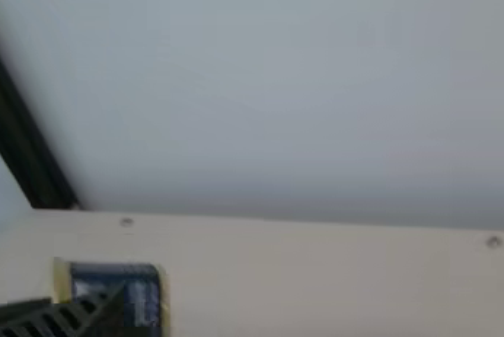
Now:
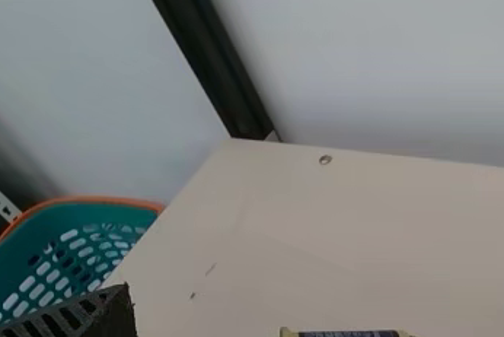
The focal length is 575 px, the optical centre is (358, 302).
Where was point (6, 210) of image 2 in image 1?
out of view
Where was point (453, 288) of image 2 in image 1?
[238, 312]
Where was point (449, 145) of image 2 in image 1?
[238, 209]
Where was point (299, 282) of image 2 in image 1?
hidden
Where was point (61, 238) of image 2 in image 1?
out of view
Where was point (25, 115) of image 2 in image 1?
out of view
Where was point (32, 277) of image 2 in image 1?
out of view
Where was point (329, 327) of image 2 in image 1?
out of view
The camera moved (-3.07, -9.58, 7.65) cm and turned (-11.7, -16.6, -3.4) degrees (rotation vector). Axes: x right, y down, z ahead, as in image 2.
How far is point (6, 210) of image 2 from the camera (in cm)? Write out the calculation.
In image 1: out of view, so can't triangulate
Estimated depth ~ 123.2 cm
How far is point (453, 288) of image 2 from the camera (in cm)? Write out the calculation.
In image 1: (238, 312)
Lens distortion: small
Without the rotation = (238, 312) rotated by (11.7, 16.6, 3.4) degrees = (409, 191)
Shift in y = 191 - 288 = -97 px
Pixels from centre = 191 - 302 = -111 px
Depth = (focal length * move down - pixels from centre * move ahead) / shift = (575 * (-9.58) - (-111) * 7.65) / (-97) = (-5508.5 - (-849.15)) / (-97) = -4659.35 / (-97) = 48.0 cm
